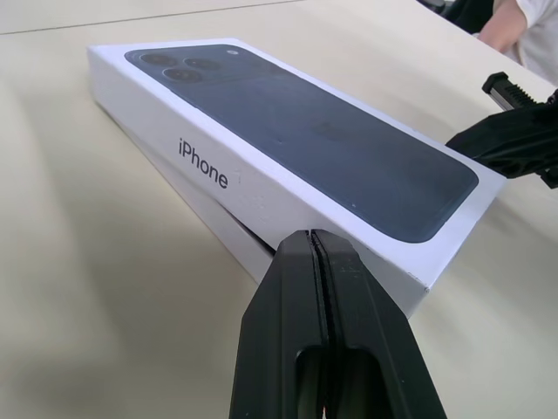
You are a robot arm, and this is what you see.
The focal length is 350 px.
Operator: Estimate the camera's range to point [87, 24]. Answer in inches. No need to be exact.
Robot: 8 inches.
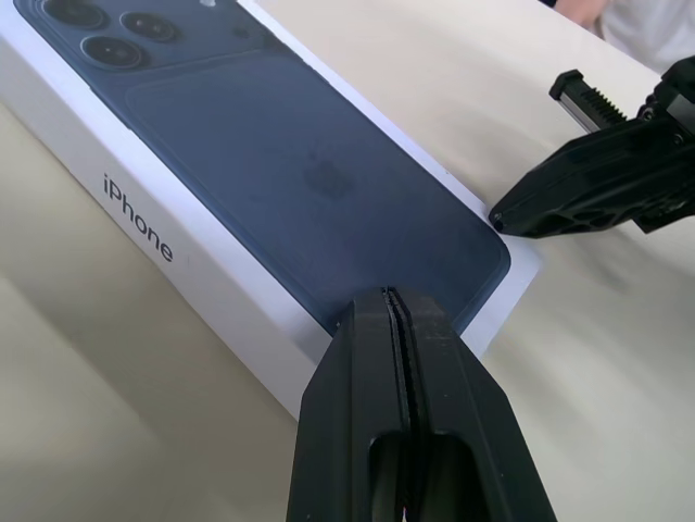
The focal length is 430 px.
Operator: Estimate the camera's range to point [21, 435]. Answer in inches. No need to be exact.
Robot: 4 inches.
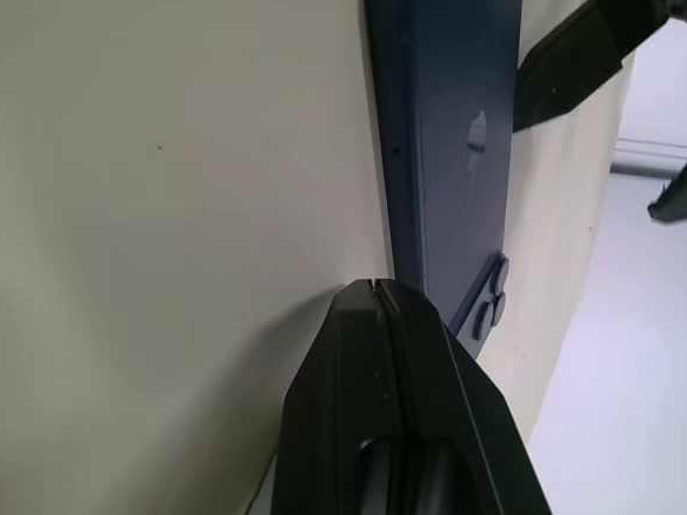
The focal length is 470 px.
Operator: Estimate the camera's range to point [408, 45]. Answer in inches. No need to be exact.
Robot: 3 inches.
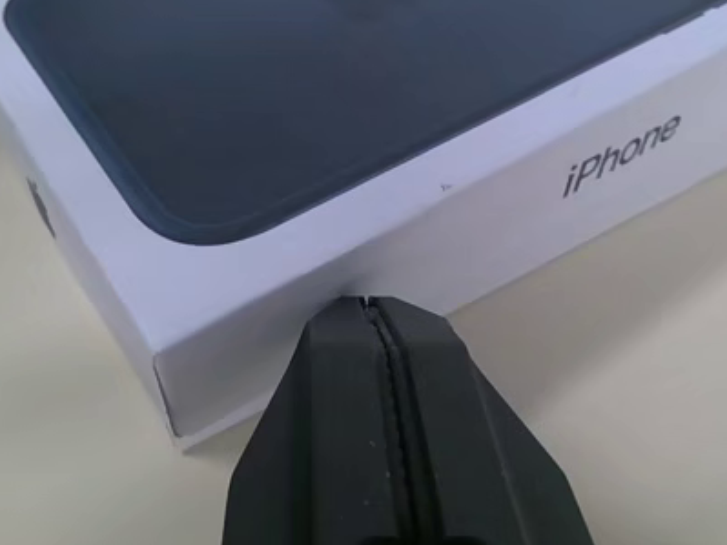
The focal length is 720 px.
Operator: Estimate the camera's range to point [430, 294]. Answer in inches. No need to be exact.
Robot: 5 inches.
